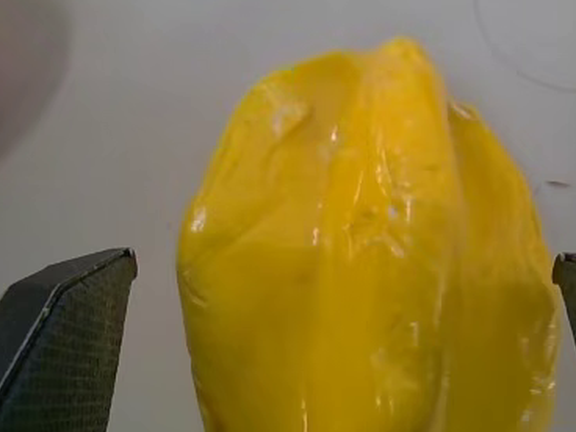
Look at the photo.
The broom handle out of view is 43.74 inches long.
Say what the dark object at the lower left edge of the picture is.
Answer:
It is one of the gripper's fingers.
Please verify whether the lens is less than 100mm from the spot @ x=368, y=293. Return a boolean.
Answer:
true
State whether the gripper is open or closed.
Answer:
The gripper is open.
What's the distance from my viewpoint to the spot at pixel x=348, y=298?
Answer:
approx. 83mm
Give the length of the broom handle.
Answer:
43.74 inches
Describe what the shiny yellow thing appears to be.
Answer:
It is a glossy, ridged yellow object that looks like a star fruit, possibly a plastic one.
